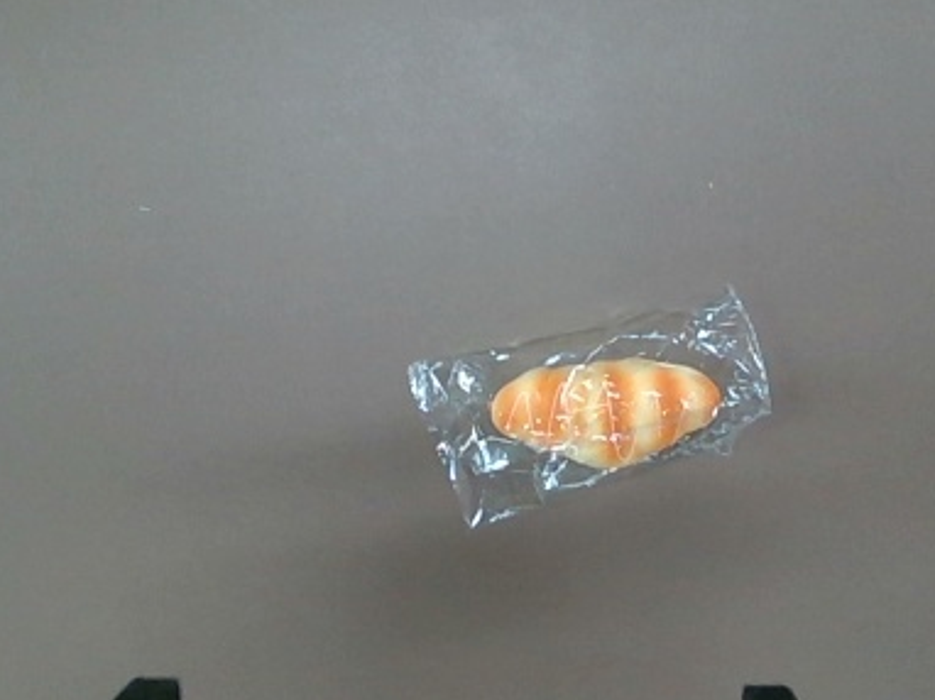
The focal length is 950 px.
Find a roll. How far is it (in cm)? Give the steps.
Location: (605, 407)
Edge pixels: (497, 429), (720, 400)
Apparent size = √((720 − 497)² + (429 − 400)²) = 225 px
Physical size ≈ 13.1 cm
Depth = focal length × physical size / apparent size = 950 × 13.1 / 225 = 55.3 cm
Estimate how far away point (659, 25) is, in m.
0.540
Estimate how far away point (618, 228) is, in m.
0.557
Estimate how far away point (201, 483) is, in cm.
57.5
